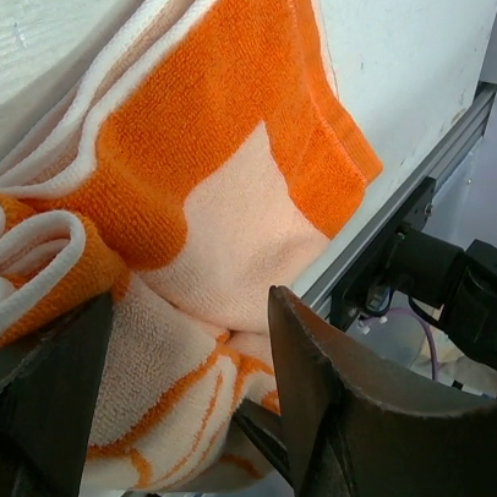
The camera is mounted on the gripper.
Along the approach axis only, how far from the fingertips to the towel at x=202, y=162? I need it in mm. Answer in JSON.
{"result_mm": 51}

